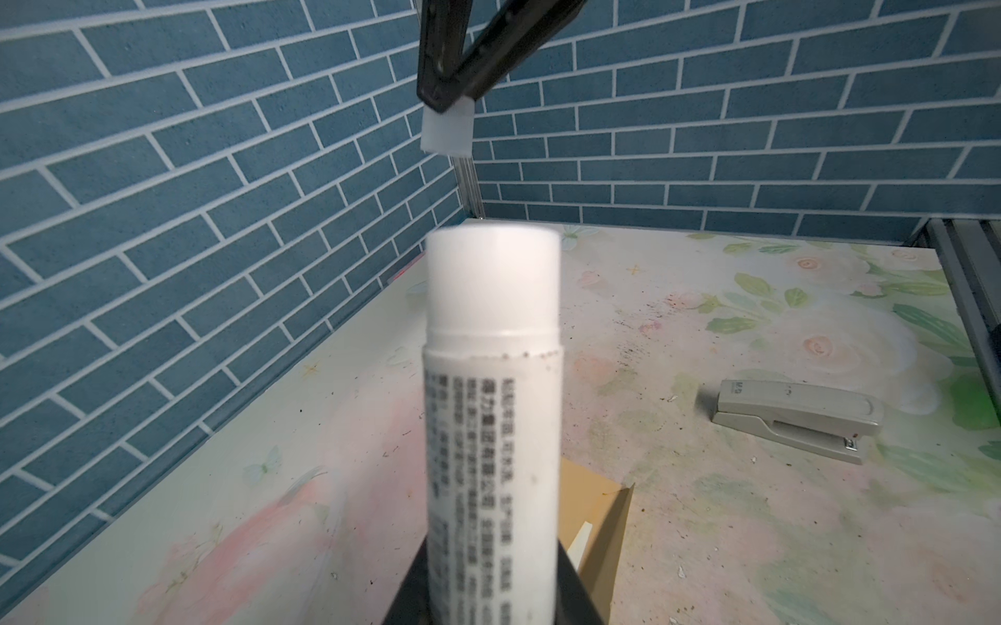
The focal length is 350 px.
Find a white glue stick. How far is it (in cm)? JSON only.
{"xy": [491, 350], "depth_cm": 5.2}
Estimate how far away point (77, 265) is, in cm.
35.5
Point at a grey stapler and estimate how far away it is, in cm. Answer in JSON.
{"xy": [818, 420], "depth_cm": 27.3}
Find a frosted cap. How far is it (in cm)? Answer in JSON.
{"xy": [491, 263], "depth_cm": 5.1}
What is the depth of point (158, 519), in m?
0.384
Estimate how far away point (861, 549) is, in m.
0.241
